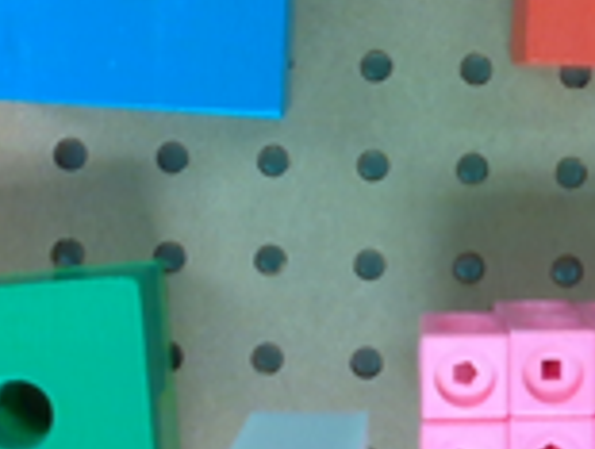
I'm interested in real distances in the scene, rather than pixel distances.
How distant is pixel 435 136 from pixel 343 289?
0.150 feet

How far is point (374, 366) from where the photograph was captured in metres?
0.305

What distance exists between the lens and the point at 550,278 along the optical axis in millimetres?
297

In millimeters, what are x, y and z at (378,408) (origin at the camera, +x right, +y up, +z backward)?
(21, -47, -305)

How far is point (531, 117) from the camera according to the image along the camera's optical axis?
293 millimetres

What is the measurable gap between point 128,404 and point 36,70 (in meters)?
0.079

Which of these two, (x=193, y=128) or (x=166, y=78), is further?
(x=193, y=128)

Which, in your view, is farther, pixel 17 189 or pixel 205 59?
pixel 17 189

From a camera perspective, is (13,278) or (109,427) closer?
(109,427)

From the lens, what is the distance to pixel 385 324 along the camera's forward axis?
0.991 ft

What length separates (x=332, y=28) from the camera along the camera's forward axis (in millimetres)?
295

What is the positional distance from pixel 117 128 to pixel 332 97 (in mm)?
54

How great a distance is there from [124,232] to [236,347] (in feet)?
0.133

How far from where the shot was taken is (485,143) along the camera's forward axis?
11.62 inches

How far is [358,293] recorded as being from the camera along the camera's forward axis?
0.302 meters

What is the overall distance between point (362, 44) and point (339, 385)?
0.087m

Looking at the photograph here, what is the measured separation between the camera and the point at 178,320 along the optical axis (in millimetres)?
306

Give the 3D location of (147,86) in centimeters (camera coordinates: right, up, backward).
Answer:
(-3.4, 3.1, -27.1)

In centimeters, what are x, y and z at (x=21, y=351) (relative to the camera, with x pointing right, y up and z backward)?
(-6.2, -2.8, -27.9)

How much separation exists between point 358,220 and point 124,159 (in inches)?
2.40

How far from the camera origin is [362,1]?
29.4 cm
